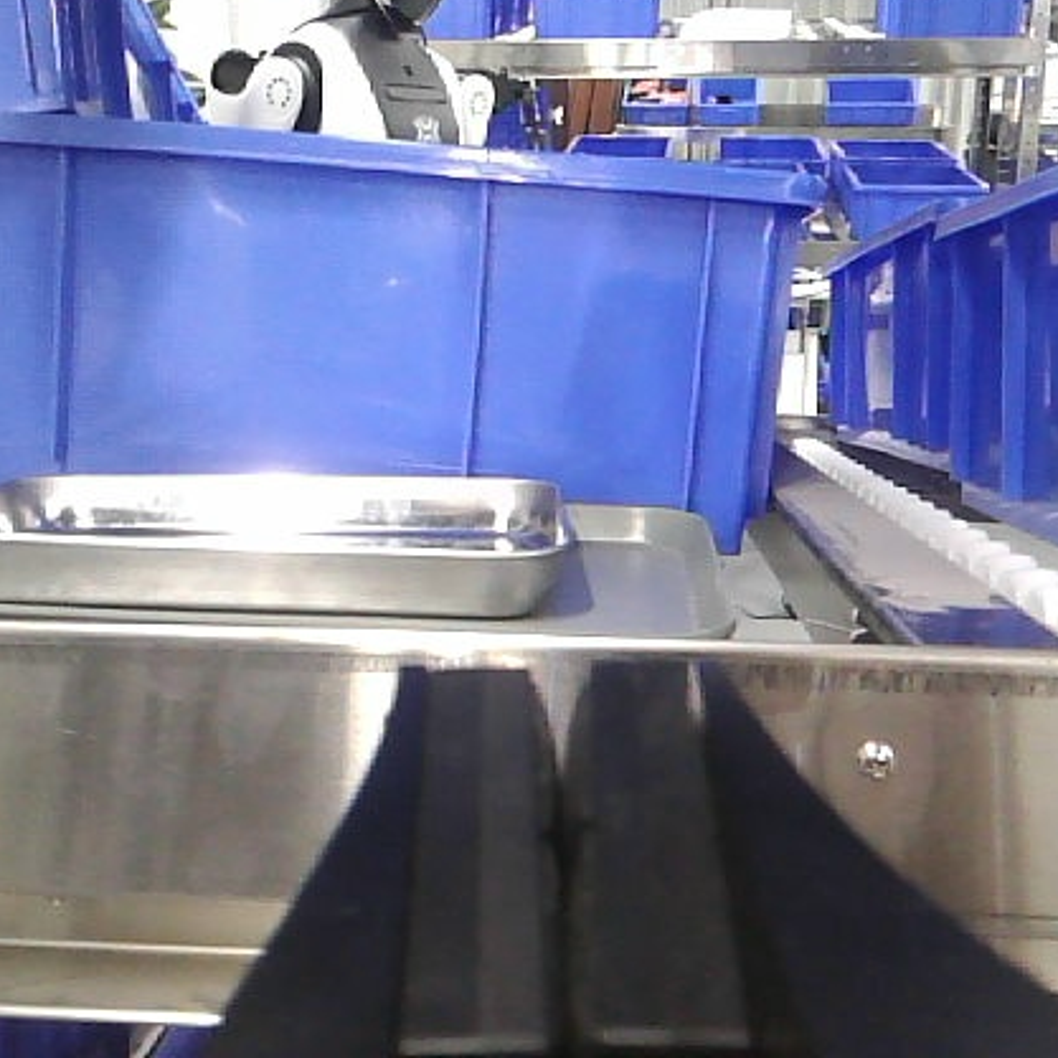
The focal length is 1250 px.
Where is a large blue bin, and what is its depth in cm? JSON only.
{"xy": [62, 295], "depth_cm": 56.7}
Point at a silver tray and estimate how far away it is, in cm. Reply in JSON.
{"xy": [348, 551], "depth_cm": 36.9}
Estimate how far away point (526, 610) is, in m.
0.40
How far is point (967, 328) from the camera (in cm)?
75.3
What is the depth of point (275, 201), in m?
0.56
